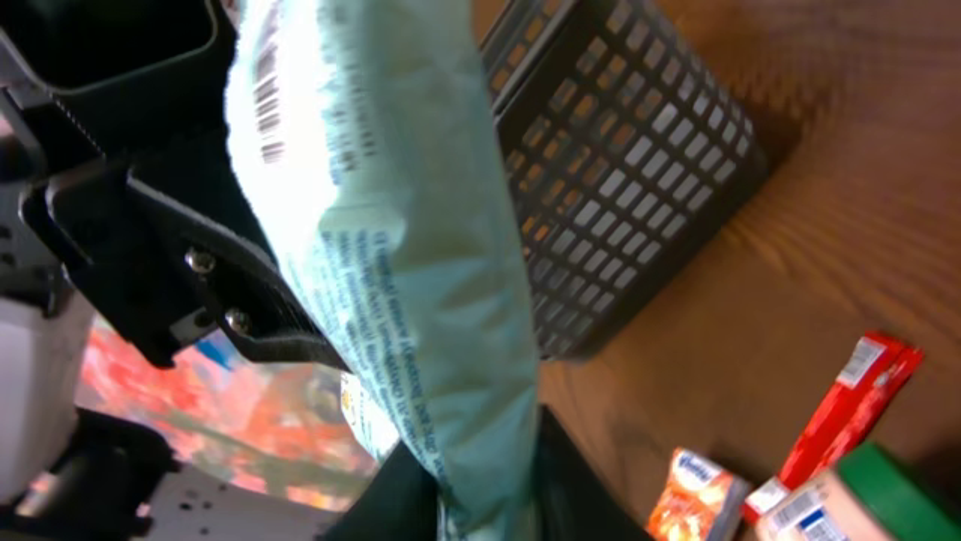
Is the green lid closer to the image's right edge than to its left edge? Yes.
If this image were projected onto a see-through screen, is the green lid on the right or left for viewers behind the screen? Left.
